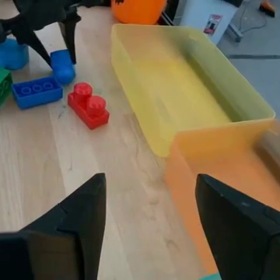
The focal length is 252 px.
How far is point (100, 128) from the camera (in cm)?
36.0
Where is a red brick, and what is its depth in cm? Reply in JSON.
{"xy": [88, 105], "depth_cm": 34.2}
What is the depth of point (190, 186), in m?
0.265
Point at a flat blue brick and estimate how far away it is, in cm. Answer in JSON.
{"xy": [36, 93], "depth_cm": 35.1}
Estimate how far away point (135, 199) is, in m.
0.302
